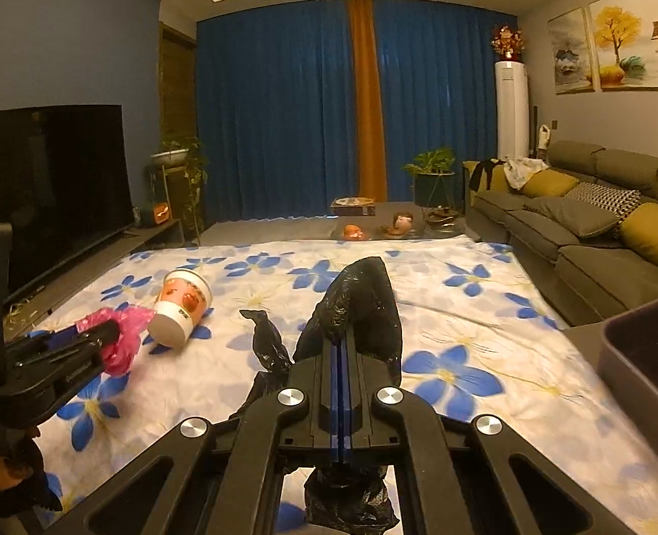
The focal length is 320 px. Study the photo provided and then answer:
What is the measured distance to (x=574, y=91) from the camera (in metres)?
1.780

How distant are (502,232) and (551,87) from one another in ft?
5.819

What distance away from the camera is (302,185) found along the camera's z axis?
3172mm

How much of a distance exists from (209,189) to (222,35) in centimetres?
177.1

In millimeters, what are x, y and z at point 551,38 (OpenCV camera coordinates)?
(2095, -2154, 1808)

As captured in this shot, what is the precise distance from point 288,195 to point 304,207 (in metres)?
0.200

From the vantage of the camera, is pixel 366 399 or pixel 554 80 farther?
pixel 554 80

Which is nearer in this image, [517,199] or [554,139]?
[517,199]

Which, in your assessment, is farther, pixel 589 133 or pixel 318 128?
pixel 318 128

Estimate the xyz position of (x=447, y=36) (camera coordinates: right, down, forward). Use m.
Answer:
(1.218, -2.381, 2.450)

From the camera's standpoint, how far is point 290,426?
0.242ft

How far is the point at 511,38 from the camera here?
2.161 metres

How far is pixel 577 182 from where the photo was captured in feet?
5.556

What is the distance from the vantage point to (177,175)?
2084 millimetres

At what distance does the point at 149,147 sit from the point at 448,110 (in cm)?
280.8

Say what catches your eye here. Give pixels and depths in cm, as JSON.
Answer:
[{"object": "orange-and-white paper cup", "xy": [183, 300], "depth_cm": 33.2}, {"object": "crumpled black plastic bag", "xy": [359, 302], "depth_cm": 12.2}, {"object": "flowered cloth", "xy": [467, 333], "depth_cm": 32.5}]

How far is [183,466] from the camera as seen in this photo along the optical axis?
0.054 m

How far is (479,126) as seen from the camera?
2790 millimetres
